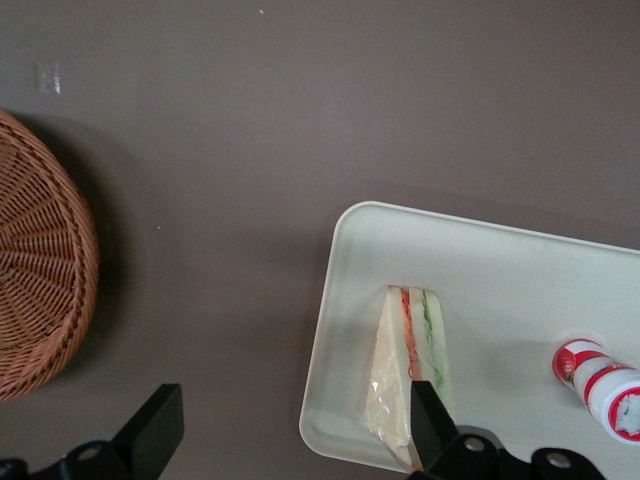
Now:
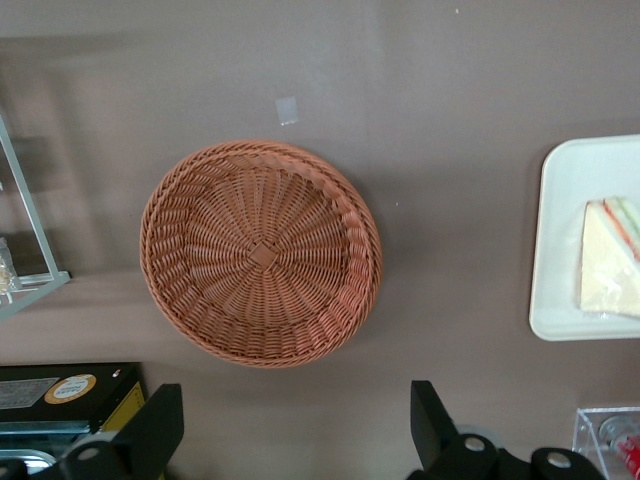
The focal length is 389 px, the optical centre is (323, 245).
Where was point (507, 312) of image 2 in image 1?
[277, 403]
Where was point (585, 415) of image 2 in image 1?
out of view
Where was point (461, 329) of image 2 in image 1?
[218, 410]
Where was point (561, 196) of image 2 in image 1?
[358, 270]
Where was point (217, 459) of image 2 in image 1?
out of view
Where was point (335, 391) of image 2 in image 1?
[49, 453]
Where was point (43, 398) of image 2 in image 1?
out of view
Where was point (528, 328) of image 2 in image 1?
[297, 432]
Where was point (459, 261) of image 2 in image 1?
[225, 320]
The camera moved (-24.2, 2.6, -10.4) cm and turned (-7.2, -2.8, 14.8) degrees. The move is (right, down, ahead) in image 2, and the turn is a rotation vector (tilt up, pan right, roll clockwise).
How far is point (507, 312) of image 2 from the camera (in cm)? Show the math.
In image 1: (277, 403)
Lens distortion: small
With the camera's turn undone = (277, 403) rotated by (7.2, 2.8, -14.8) degrees = (331, 352)
Disparity in x = 331 - 507 = -176 px
Pixels from centre = 331 - 323 = 8 px
Depth = (focal length * move right - pixels from centre * move ahead) / disparity = (389 * (-24.2) - 8 * (-10.4)) / (-176) = (-9413.8 - (-83.2)) / (-176) = -9330.6 / (-176) = 53.0 cm
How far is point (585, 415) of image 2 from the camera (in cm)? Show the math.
In image 1: out of view, so can't triangulate
Depth ≈ 56.9 cm
